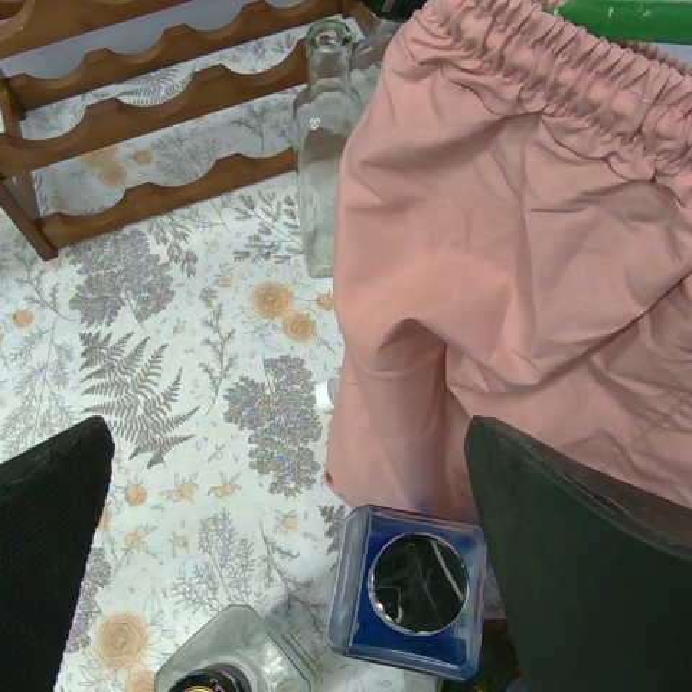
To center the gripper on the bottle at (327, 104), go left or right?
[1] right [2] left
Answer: 1
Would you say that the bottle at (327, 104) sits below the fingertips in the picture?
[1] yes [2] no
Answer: 2
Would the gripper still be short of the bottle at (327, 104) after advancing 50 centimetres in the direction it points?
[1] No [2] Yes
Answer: 1
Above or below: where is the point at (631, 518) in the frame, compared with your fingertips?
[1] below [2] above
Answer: 1
